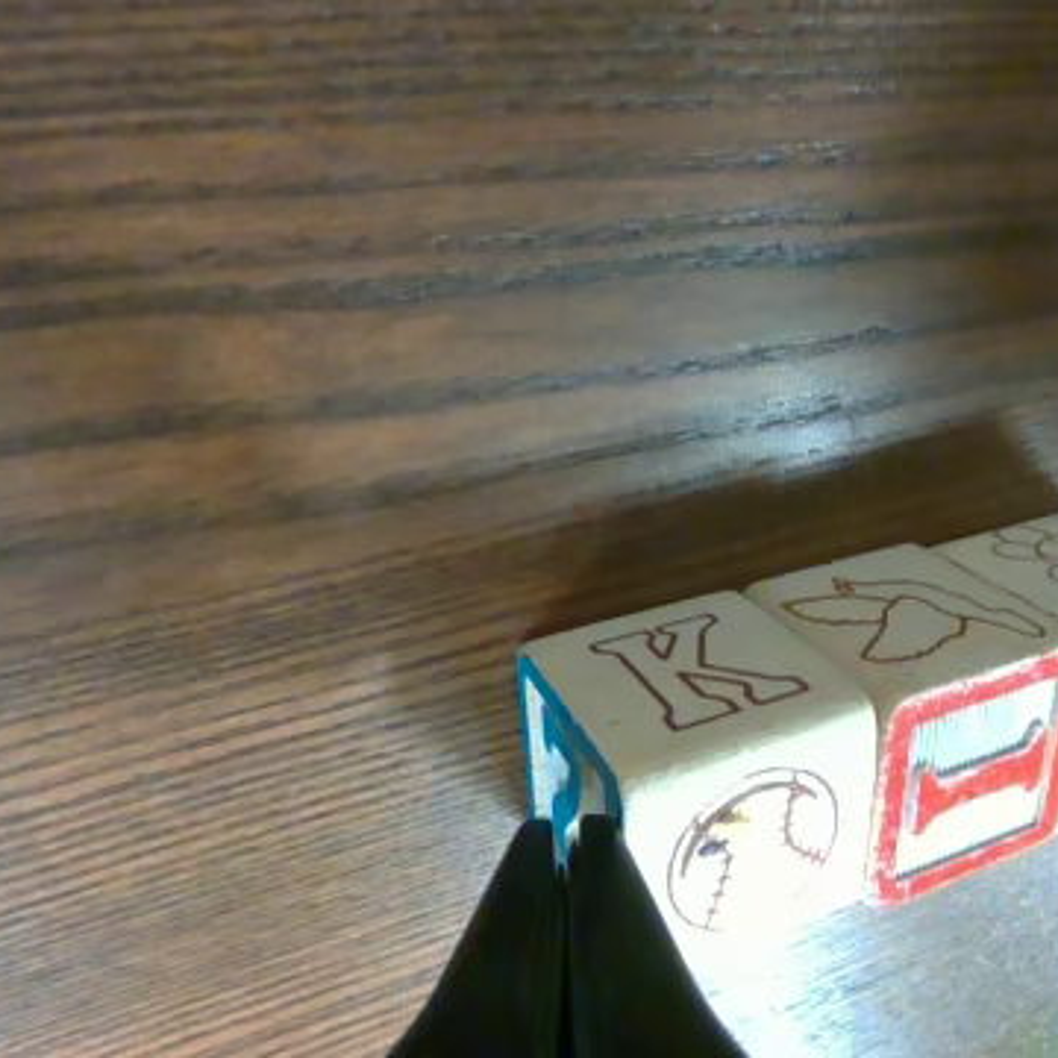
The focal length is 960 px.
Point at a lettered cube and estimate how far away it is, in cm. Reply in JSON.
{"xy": [968, 662], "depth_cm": 10.7}
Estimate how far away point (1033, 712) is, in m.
0.111
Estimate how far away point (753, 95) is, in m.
0.103
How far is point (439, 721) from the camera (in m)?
0.116
